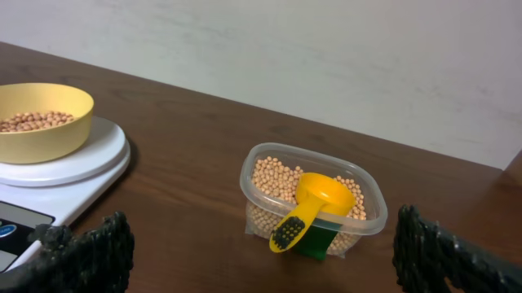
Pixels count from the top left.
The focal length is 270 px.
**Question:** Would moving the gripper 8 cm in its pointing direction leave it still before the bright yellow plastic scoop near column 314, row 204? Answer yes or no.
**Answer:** yes

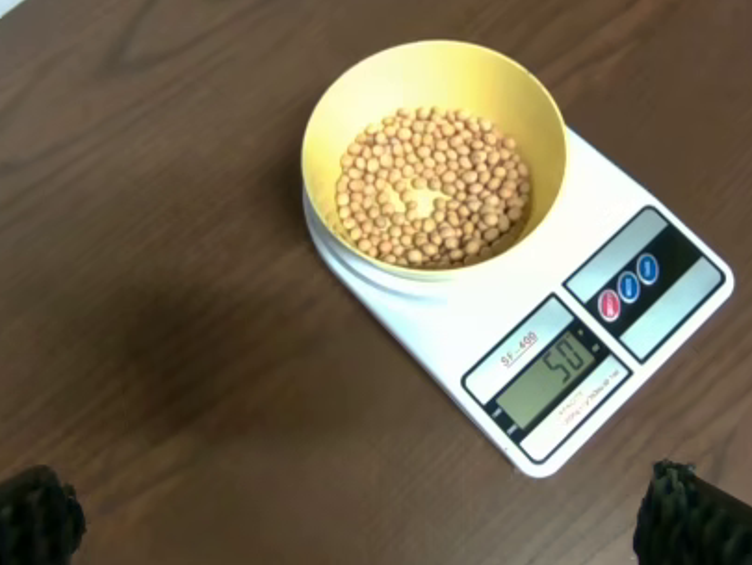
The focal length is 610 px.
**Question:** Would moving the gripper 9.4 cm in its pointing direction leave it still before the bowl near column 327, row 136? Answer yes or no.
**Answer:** yes

